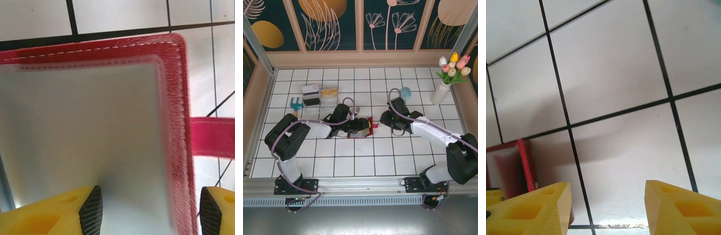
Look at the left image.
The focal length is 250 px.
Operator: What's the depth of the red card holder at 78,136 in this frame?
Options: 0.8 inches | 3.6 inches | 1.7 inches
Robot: 3.6 inches
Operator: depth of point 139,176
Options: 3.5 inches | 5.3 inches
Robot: 3.5 inches
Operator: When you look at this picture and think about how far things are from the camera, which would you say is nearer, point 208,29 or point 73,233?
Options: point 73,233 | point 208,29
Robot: point 73,233
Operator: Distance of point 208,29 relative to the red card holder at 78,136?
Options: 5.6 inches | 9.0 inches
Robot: 9.0 inches
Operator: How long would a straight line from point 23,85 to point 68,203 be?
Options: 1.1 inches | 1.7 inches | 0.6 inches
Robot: 1.7 inches
